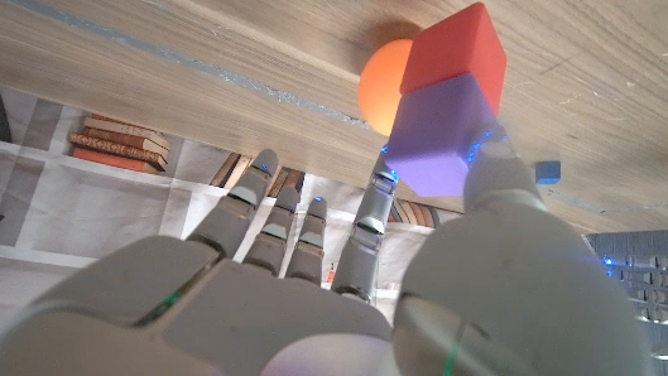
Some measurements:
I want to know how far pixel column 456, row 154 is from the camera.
Estimated at 11.5 cm.
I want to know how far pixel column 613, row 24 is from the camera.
Estimated at 20.9 cm.
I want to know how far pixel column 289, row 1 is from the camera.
Estimated at 23.5 cm.
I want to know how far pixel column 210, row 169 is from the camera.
Estimated at 55.2 cm.
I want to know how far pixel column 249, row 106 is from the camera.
Estimated at 39.8 cm.
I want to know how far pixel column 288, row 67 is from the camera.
Estimated at 31.0 cm.
